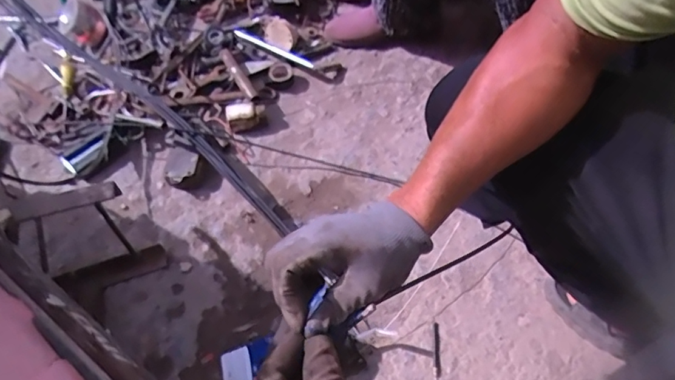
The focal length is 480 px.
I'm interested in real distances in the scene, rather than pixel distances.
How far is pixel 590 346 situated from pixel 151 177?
29.50 inches

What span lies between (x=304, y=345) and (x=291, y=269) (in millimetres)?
57

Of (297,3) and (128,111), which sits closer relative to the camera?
(128,111)

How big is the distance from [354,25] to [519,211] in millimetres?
665

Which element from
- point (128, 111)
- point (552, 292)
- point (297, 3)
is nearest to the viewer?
point (552, 292)

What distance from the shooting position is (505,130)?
41.2cm

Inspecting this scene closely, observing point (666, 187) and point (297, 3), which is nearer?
point (666, 187)

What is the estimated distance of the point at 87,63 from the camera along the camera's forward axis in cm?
100.1

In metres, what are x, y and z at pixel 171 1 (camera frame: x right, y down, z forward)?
(-0.383, -0.434, 1.099)

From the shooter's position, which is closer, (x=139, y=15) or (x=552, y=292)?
(x=552, y=292)

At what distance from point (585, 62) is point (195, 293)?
0.600 metres

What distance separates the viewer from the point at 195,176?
829 millimetres

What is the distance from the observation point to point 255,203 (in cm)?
78.9

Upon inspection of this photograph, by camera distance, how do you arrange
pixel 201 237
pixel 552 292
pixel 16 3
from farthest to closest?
pixel 16 3
pixel 201 237
pixel 552 292

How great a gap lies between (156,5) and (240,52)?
0.913 feet

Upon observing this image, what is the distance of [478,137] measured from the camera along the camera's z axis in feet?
1.343

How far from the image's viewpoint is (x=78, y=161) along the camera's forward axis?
2.835 feet

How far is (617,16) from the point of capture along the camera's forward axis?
1.152 ft

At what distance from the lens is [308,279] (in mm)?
366

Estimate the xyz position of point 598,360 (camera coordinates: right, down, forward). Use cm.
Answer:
(34.8, 22.7, 63.4)

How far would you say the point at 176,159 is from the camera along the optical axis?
0.822 meters

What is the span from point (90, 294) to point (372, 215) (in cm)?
54.3

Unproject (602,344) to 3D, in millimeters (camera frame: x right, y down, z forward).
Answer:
(352, 205, 633)
